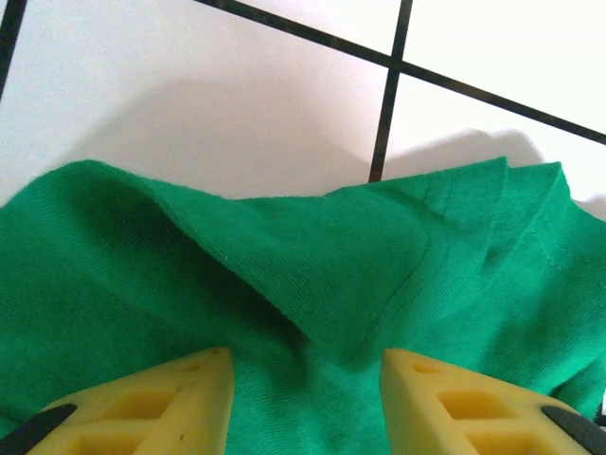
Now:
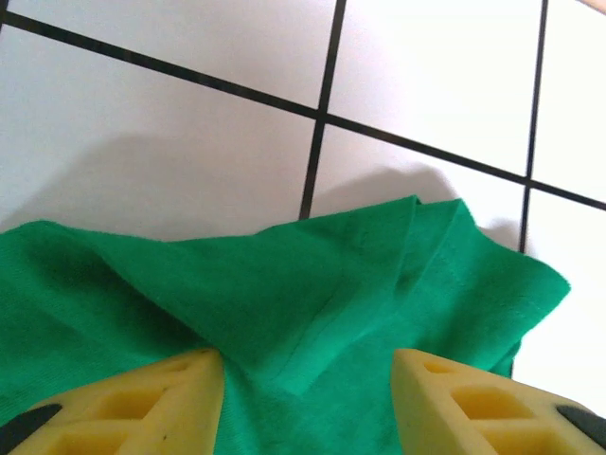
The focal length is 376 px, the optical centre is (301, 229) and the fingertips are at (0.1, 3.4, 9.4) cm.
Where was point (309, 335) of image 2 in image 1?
[388, 314]
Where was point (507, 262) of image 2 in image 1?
out of view
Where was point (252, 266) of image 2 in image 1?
[329, 228]
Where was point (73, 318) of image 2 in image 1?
[120, 283]
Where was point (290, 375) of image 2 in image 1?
[362, 359]
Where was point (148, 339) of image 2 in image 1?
[202, 311]
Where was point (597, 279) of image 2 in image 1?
out of view
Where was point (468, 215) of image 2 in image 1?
[564, 183]
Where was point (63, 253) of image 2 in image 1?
[113, 202]
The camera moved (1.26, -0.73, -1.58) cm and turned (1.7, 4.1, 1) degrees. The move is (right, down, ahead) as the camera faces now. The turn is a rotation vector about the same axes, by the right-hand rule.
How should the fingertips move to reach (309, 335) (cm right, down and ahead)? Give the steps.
In image 1: (388, 314)
Lens distortion: small
With the camera's turn undone = (388, 314) rotated by (-1.7, -4.1, -1) degrees = (362, 323)
Disparity in x = 362 - 309 = 53 px
Pixels from centre = 362 - 301 = 61 px
Depth = (focal length × move right - pixels from centre × move ahead) / disparity = (376 × 1.26 - 61 × (-1.58)) / 53 = (473.76 - (-96.38)) / 53 = 570.14 / 53 = 10.8 cm
Right of the camera = (x - centre x) × depth / focal length = (309 - 301) × 10.8 / 376 = 0.2 cm
Down from the camera = (y - centre y) × depth / focal length = (335 - 229) × 10.8 / 376 = 3.0 cm
Offset = (right, down, depth) - fingertips = (0.2, 3.0, 10.8) - (0.1, 3.4, 9.4) = (0.1, -0.4, 1.4) cm
Would the fingertips close on that exact spot? maybe
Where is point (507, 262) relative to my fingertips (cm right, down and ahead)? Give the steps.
In image 1: out of view, so can't triangulate
Depth ≈ 14.3 cm
Right of the camera = (x - centre x) × depth / focal length = (507 - 301) × 14.3 / 376 = 7.8 cm
Down from the camera = (y - centre y) × depth / focal length = (262 - 229) × 14.3 / 376 = 1.3 cm
Offset = (right, down, depth) - fingertips = (7.8, 1.3, 14.3) - (0.1, 3.4, 9.4) = (7.7, -2.1, 4.9) cm
Would the fingertips close on that exact spot? no
